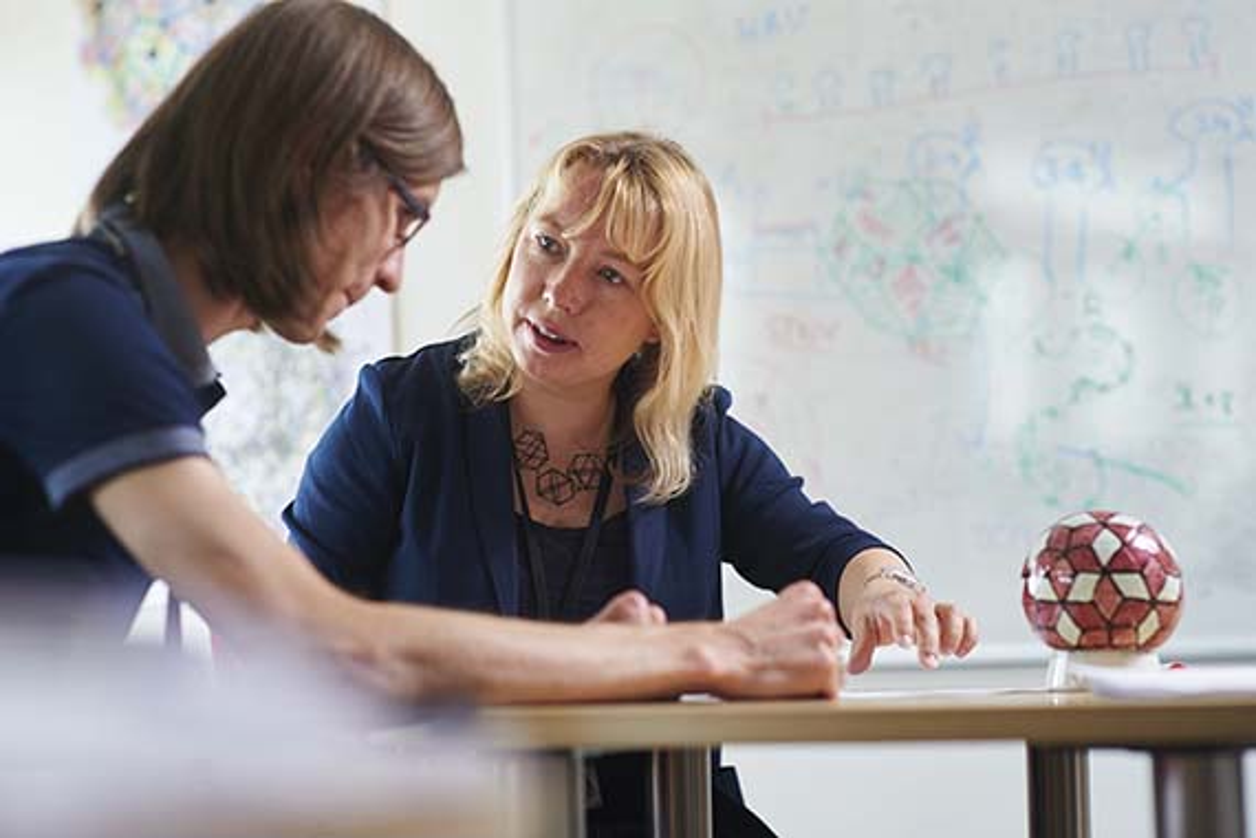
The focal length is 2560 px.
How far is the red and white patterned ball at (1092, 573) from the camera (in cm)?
179.9
